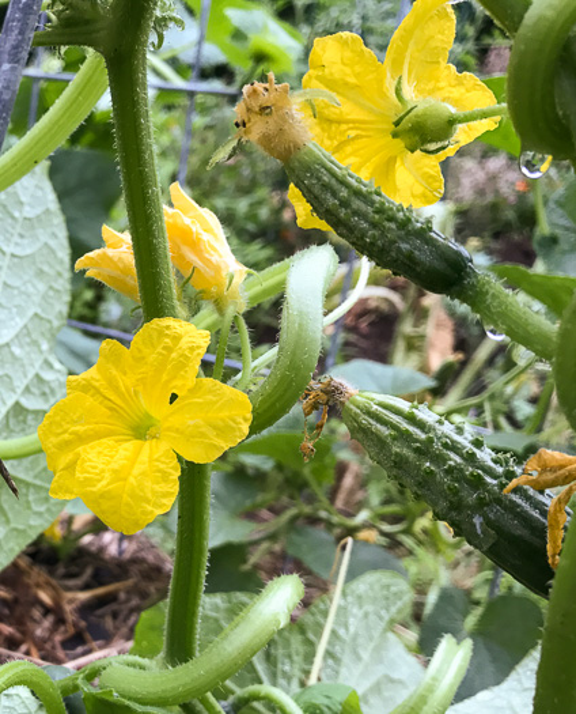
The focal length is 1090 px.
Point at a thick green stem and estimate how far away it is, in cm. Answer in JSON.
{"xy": [215, 654], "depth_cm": 26.5}
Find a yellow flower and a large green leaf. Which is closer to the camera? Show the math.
Yellow flower: pixel (139, 425), depth ≈ 26.5 cm
Large green leaf: pixel (487, 635), depth ≈ 43.1 cm
Compare the depths: 26.5 < 43.1
Closer: yellow flower
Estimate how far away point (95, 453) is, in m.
0.253
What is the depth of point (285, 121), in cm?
24.6
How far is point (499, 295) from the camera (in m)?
0.231
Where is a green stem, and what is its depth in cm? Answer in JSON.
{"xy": [189, 563], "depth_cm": 27.9}
